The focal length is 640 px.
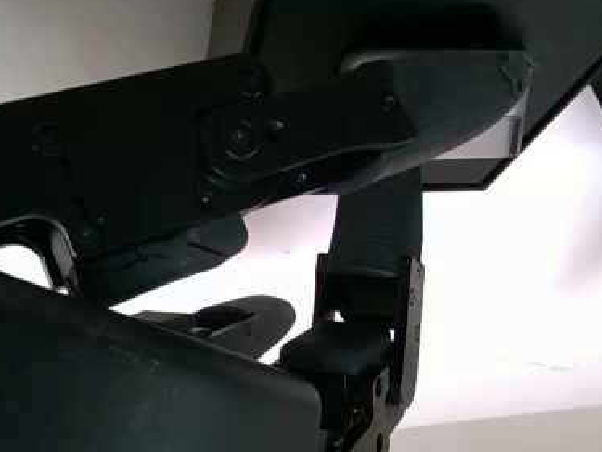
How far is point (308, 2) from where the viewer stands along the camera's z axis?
0.124 metres

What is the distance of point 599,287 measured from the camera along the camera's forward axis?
1.372 feet

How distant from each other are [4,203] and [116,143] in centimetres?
1.6

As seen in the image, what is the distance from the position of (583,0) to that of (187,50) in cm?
10.3

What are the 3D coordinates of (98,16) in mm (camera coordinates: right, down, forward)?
(-54, -56, 166)

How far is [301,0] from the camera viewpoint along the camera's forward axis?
0.405ft

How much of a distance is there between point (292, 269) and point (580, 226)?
0.152 metres

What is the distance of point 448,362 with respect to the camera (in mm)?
515

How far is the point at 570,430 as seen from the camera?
2.893 ft

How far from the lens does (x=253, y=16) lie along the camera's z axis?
0.126 m

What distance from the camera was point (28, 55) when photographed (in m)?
0.173

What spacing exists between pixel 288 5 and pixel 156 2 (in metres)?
0.057

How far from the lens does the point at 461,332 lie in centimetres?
45.0

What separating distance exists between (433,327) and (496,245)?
113 millimetres

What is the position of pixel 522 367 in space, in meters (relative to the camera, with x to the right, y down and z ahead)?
(0.195, 0.125, 0.566)

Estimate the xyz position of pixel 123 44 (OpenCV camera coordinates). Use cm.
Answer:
(-5.0, -5.1, 17.5)

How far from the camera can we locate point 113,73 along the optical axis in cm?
18.3

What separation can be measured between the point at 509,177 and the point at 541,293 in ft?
0.534
